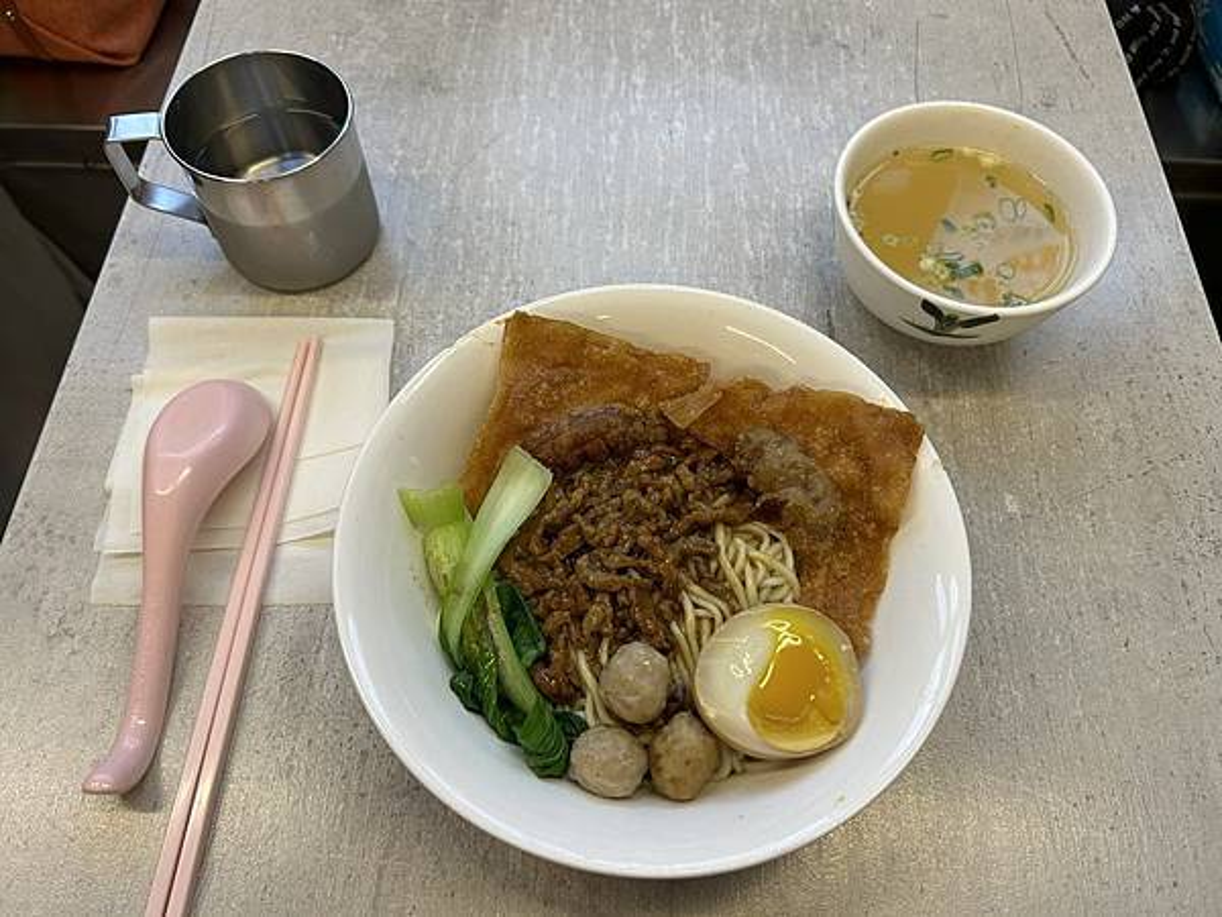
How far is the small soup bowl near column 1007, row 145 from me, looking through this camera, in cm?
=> 59.5 cm
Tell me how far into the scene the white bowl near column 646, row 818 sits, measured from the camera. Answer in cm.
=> 45.3 cm
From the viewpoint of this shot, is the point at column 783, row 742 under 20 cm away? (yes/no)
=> No
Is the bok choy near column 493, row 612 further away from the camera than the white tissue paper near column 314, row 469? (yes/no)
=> No
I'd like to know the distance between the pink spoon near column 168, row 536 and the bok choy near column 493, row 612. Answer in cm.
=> 12.7 cm
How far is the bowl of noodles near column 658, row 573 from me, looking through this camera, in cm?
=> 50.6 cm
